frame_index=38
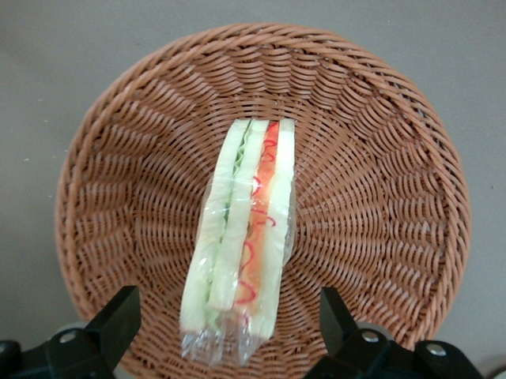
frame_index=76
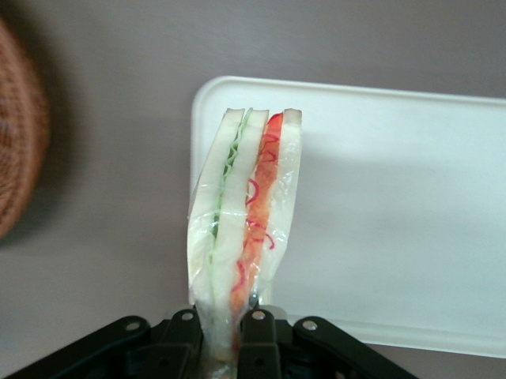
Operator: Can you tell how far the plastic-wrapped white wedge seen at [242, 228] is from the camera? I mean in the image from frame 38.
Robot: around 17.1 centimeters
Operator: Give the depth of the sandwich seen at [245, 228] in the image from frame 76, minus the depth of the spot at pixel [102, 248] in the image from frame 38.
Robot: -9.8 centimeters
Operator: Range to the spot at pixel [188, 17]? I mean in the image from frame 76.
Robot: around 26.6 centimeters
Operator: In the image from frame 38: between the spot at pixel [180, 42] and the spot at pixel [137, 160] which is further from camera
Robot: the spot at pixel [137, 160]
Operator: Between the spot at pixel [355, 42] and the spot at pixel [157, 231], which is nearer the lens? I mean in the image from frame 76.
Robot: the spot at pixel [355, 42]
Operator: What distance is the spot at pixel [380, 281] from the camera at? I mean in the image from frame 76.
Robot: around 32.5 centimeters
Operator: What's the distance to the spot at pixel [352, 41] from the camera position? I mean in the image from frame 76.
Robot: around 26.3 centimeters
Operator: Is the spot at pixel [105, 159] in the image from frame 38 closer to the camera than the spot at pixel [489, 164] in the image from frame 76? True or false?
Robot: true
